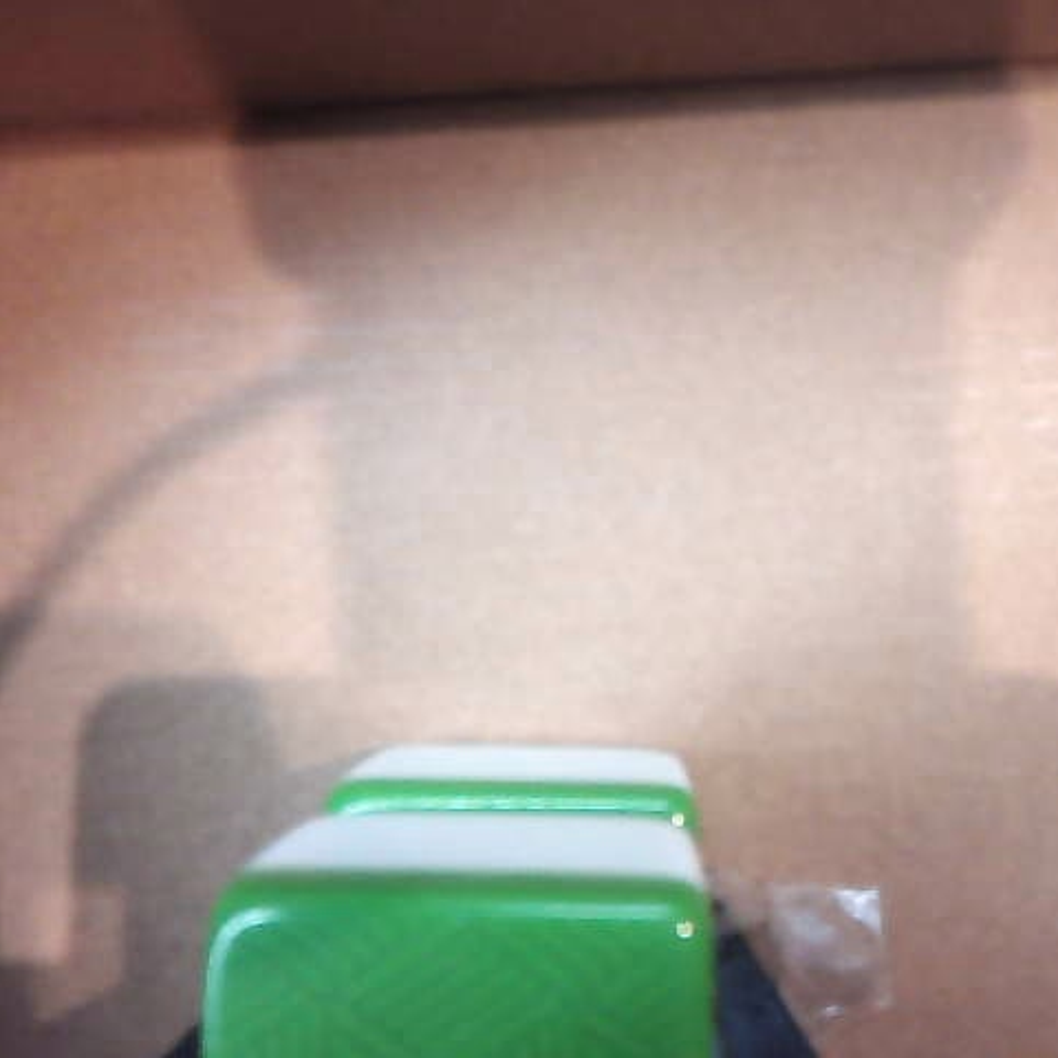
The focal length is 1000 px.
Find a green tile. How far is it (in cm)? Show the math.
Pixel: (466, 959)
Edges: (212, 935), (713, 935)
Size in pixels = 713 - 212 = 501 px
True size ≈ 3.0 cm
Depth = focal length · true size / size in pixels = 1000 · 3.0 / 501 = 6.0 cm
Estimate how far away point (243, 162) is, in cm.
10.3
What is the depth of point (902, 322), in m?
0.104
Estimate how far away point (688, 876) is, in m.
0.063
